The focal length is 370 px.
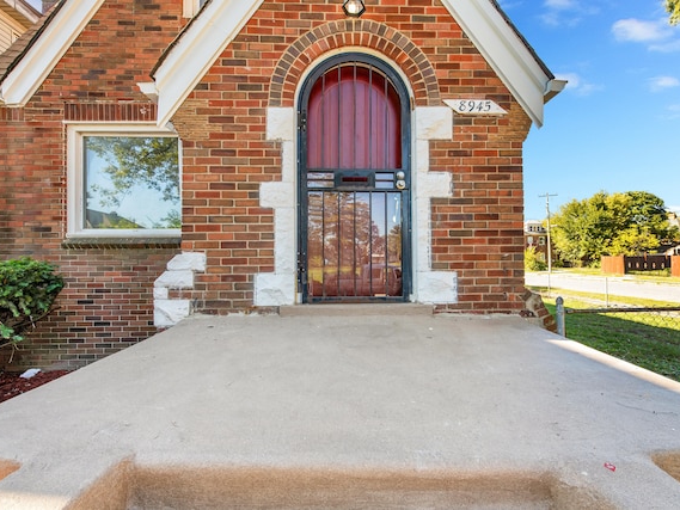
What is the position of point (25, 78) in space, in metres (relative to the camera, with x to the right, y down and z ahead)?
(-4.08, -2.30, 4.95)

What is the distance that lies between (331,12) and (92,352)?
16.8ft

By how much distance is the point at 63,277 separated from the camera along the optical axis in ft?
16.4

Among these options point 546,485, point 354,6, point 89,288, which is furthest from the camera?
point 89,288

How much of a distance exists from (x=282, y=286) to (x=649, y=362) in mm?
6396

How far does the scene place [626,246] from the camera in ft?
140

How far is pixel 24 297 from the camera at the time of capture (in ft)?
13.7

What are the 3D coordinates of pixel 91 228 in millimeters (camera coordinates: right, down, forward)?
(-3474, -369, 5310)

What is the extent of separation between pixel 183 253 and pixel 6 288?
1937 millimetres

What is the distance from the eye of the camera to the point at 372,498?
143 cm

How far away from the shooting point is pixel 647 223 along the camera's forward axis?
1868 inches

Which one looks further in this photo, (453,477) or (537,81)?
(537,81)

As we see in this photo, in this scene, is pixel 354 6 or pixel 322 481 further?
pixel 354 6

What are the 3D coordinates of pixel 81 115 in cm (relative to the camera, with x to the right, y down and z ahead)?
(-341, -185, 503)

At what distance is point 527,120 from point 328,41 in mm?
2267

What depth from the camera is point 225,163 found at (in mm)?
3909

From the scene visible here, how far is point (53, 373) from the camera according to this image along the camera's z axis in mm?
4965

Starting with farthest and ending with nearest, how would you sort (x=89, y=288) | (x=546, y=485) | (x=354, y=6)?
(x=89, y=288)
(x=354, y=6)
(x=546, y=485)

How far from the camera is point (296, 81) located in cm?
396

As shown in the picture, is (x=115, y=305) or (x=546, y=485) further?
(x=115, y=305)

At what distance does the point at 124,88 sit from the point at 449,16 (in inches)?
166

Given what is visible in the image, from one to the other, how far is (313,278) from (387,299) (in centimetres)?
84

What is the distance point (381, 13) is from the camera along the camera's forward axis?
3.94 metres
